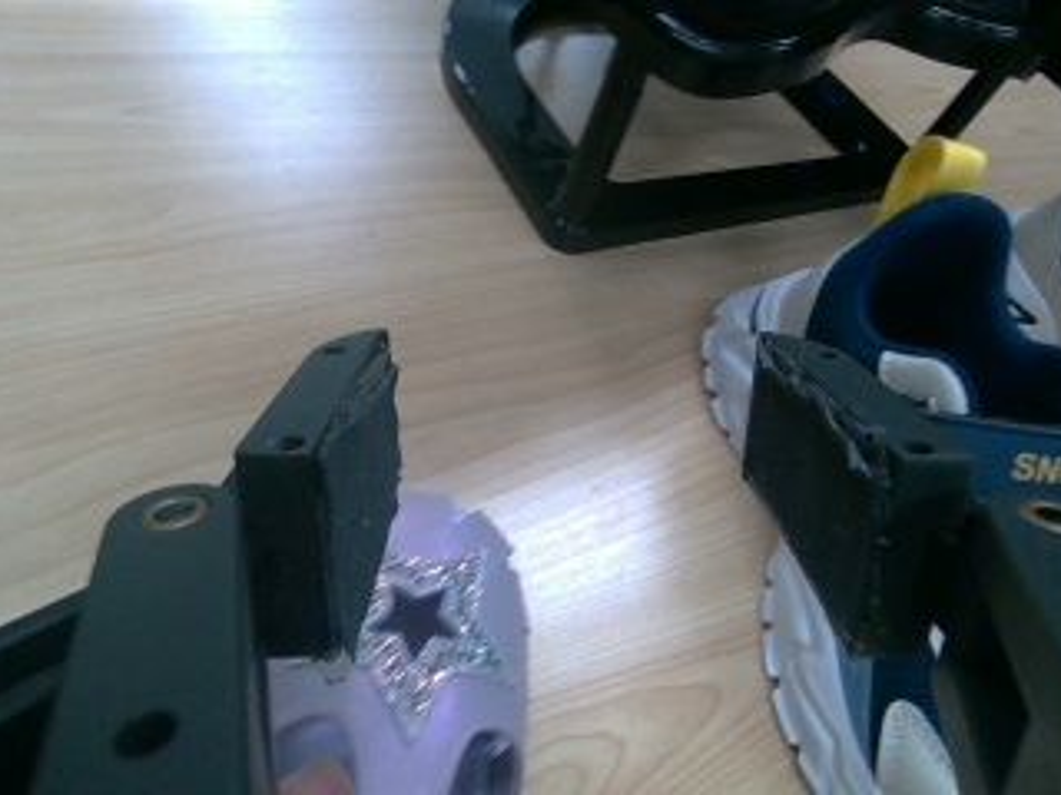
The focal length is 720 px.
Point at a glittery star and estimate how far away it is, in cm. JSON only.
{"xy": [416, 584], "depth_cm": 16.9}
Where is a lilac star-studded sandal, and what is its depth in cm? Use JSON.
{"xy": [416, 720], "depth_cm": 14.6}
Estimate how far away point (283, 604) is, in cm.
8.0
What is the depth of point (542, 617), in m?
0.222
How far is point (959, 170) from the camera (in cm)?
23.0
